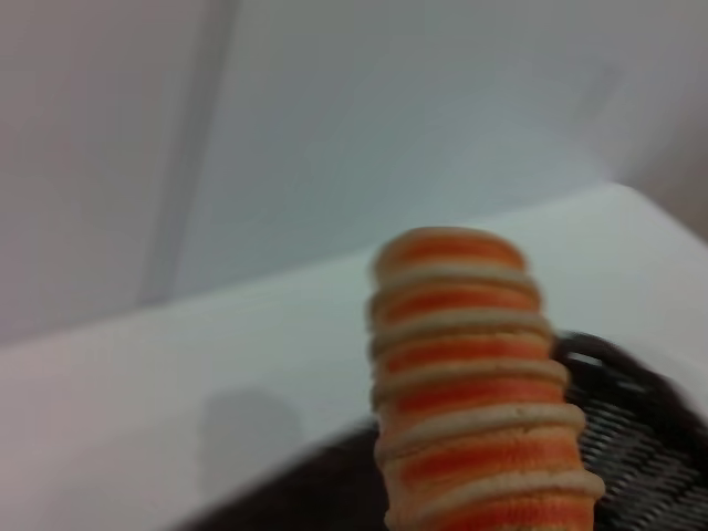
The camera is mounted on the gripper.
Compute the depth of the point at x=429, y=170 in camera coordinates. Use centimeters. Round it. About 57cm
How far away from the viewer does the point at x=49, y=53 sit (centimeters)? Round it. About 31cm
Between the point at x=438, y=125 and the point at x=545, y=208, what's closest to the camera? The point at x=438, y=125
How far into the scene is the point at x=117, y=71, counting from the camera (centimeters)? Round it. About 34cm
